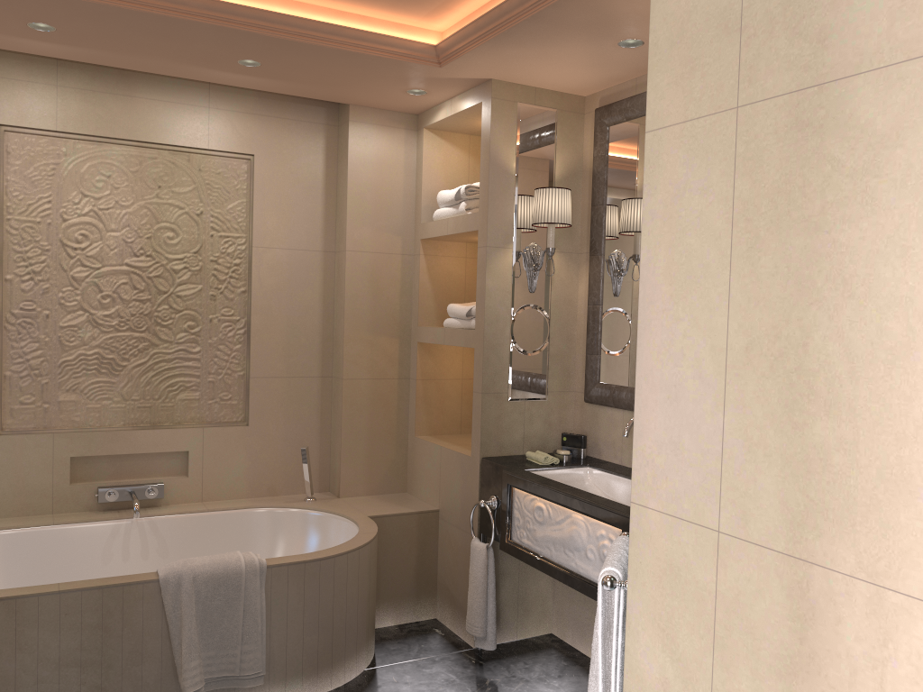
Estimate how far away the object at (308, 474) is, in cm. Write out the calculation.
Endpoints: (305, 447), (310, 501)
Real size ≈ 26.8 cm
Size in the image = √((310 - 305)² + (501 - 447)²) = 54 px
Focal length ≈ 800 px
Distance = focal length × real size / size in the image = 800 × 26.8 / 54 = 397.0 cm
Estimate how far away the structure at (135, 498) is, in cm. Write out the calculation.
Endpoints: (98, 501), (163, 496)
Real size ≈ 29.4 cm
Size in the image = √((163 - 98)² + (501 - 496)²) = 65 px
Distance = focal length × real size / size in the image = 800 × 29.4 / 65 = 361.8 cm
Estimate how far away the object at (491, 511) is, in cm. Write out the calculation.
Endpoints: (493, 495), (489, 545)
Real size ≈ 21.1 cm
Size in the image = √((493 - 489)² + (545 - 495)²) = 50 px
Distance = focal length × real size / size in the image = 800 × 21.1 / 50 = 337.6 cm
